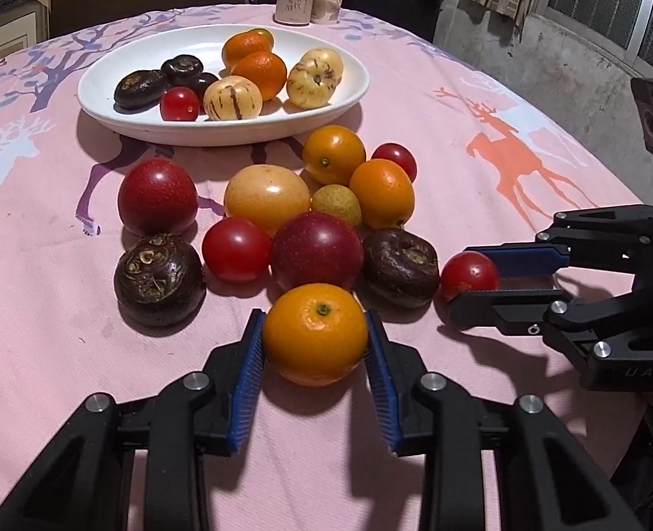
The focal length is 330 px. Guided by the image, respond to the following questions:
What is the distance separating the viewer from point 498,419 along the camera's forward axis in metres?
0.07

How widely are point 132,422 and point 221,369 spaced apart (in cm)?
3.0

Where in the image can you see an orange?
(315, 332)

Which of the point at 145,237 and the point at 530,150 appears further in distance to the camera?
the point at 530,150

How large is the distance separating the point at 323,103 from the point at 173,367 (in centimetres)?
21.0

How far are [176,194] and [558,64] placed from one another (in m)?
1.62

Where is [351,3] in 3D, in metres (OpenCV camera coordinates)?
(0.125, -1.160, 1.145)

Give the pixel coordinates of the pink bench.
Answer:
[21, 367]

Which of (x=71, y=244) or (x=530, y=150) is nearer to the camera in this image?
(x=71, y=244)

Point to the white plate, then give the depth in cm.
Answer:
(113,70), 22.5 cm

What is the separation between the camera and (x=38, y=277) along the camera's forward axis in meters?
0.12

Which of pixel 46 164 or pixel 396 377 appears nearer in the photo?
pixel 396 377

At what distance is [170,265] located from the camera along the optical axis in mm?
121

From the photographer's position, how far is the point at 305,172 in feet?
0.67

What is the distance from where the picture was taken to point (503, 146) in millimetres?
288

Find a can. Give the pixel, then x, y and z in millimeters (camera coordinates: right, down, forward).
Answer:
(294, 1), at (-50, -444, 431)

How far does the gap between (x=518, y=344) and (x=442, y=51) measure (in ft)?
1.79

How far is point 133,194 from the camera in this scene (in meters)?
0.13

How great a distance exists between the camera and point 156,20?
1.360ft

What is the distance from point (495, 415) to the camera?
0.234 ft

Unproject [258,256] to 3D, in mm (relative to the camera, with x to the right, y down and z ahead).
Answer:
(-28, -4, 137)

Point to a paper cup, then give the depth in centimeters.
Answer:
[328, 1], 46.2 centimeters
